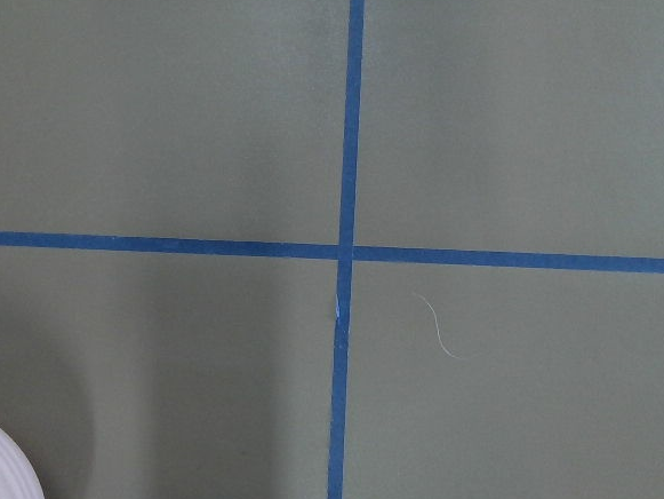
Camera-to-surface at (287, 340) range?
Answer: roughly 362 millimetres
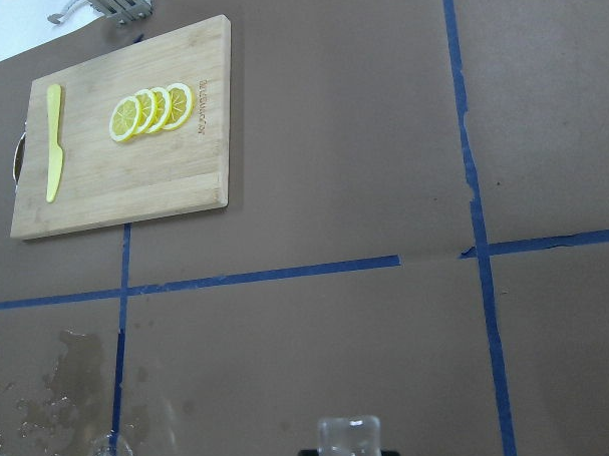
Camera-to-surface at (478, 220) range?
Answer: roughly 404 millimetres
